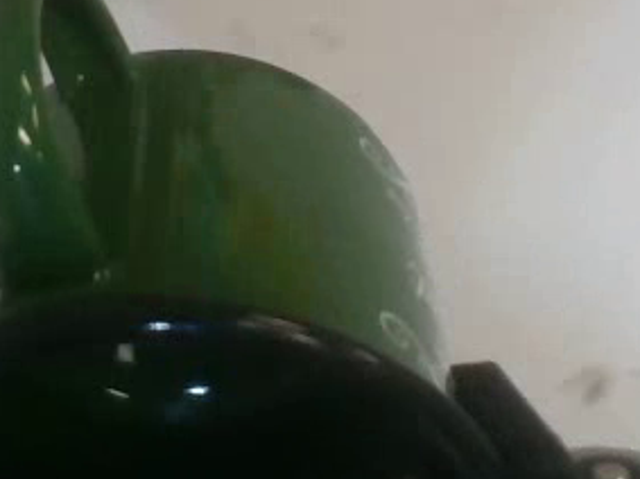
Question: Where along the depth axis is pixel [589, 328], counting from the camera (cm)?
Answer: 41.0 centimetres

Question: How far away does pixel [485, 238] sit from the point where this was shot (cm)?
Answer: 41.0 centimetres

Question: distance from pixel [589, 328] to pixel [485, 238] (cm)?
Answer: 4.0 centimetres

